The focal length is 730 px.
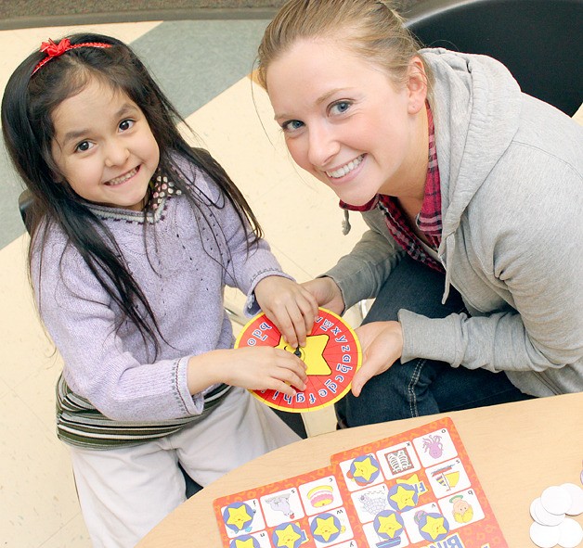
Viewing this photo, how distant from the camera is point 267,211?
7.29 ft

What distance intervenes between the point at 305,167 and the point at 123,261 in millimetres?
363

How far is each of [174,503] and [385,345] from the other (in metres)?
0.48

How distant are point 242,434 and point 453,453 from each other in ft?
1.65

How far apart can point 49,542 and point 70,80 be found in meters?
1.16

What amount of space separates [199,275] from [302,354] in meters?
0.29

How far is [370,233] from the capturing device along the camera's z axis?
154 cm

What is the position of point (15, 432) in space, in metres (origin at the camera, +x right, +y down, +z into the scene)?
(-0.72, 0.42, 1.90)

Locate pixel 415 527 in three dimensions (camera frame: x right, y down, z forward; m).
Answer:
(0.16, 0.33, 0.93)

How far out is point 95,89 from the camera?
112 cm

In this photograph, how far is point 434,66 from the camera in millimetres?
1132

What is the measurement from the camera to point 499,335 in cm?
122

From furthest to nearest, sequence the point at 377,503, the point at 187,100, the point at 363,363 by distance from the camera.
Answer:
1. the point at 187,100
2. the point at 363,363
3. the point at 377,503

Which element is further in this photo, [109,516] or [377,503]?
[109,516]

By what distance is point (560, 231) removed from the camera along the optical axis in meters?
1.02

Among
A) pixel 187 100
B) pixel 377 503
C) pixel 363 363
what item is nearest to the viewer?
pixel 377 503

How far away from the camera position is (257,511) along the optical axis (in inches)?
38.0

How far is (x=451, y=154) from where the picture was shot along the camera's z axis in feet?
3.52

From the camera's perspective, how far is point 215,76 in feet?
8.27

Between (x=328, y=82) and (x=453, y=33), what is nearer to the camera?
(x=328, y=82)

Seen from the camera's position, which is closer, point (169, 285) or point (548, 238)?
point (548, 238)

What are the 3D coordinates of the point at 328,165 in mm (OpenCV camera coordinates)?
(54, -160, 1071)

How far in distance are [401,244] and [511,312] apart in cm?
26
